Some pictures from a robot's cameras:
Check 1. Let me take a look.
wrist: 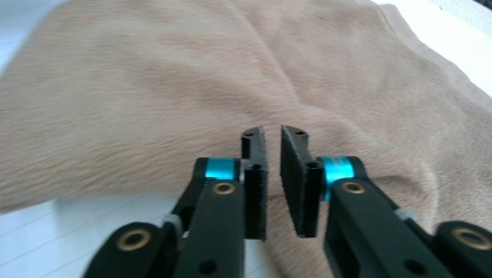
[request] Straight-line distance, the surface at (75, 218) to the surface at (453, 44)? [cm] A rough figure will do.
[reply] 36 cm
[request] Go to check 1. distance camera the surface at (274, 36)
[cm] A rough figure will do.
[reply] 25 cm
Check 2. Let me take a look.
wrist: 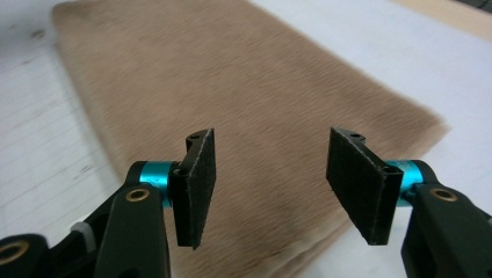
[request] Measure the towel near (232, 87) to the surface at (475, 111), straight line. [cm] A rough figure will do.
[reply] 18 cm
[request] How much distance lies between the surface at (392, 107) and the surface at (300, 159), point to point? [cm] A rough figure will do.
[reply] 7 cm
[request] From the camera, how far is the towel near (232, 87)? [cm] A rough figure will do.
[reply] 20 cm
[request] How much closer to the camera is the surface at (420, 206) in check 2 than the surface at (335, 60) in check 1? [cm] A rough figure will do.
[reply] 17 cm
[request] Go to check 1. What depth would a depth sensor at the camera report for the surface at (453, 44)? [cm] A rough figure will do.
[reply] 25 cm
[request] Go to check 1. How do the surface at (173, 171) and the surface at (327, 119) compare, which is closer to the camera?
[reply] the surface at (173, 171)
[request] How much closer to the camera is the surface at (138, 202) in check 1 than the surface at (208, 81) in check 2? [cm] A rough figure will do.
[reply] 3 cm
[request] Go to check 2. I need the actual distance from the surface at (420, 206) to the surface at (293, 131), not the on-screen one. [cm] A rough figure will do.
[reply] 11 cm
